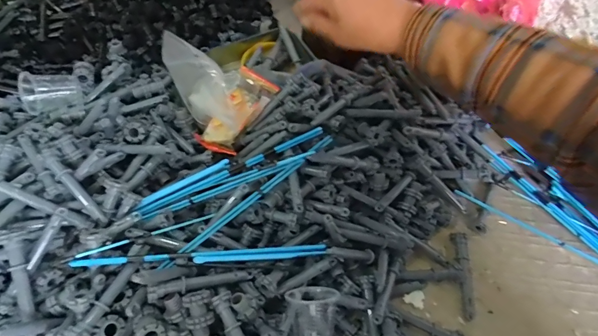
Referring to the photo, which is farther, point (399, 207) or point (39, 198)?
point (399, 207)

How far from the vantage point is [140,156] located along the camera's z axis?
1.361ft

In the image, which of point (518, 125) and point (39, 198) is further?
point (39, 198)

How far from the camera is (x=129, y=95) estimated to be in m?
0.474

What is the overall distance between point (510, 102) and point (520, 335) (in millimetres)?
269

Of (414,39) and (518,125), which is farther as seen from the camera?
(414,39)

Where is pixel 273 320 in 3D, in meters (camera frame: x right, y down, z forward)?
(-0.024, 0.145, 0.356)

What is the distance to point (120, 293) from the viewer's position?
0.339m

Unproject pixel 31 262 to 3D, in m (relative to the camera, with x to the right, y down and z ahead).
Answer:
(-0.236, 0.084, 0.326)

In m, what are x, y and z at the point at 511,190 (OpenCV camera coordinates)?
(0.274, 0.028, 0.477)

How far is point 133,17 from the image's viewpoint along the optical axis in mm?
527

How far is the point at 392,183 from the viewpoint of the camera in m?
0.447

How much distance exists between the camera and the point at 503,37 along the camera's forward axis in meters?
0.289

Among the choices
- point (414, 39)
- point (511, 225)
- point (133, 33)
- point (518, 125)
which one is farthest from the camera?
point (133, 33)

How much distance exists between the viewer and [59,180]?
362 mm

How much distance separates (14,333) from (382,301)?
321mm

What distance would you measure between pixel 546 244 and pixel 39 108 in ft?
2.116

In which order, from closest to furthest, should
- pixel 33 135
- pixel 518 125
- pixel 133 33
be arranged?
pixel 518 125 → pixel 33 135 → pixel 133 33

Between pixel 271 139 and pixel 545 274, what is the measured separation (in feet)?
1.171

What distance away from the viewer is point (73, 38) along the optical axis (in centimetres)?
51.7

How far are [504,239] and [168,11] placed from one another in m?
0.560

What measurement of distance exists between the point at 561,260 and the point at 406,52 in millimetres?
326

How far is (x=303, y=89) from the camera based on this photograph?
0.443m
